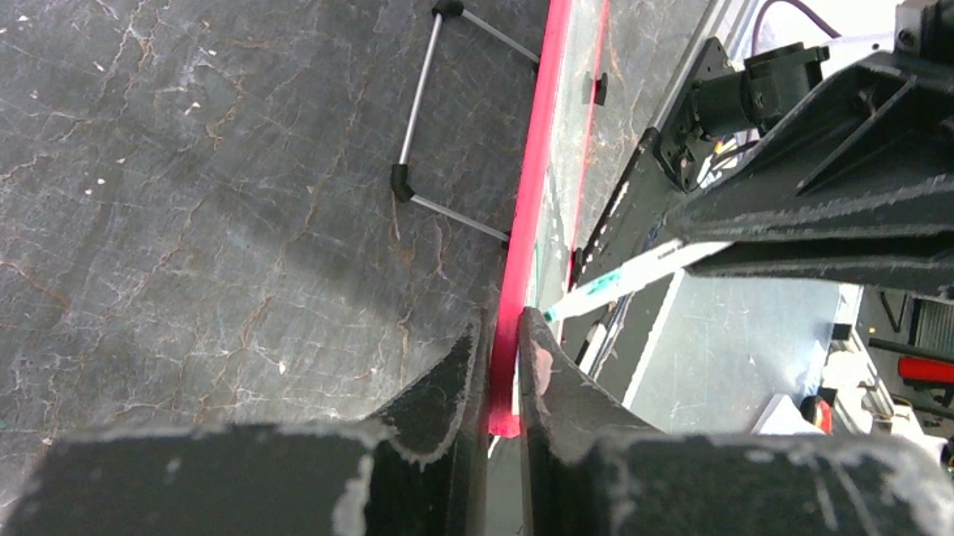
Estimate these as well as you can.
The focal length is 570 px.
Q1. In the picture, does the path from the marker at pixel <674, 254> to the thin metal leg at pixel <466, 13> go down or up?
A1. up

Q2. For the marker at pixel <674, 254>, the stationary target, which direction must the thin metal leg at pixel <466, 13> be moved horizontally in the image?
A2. right

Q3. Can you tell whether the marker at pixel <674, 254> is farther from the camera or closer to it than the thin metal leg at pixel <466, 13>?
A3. closer

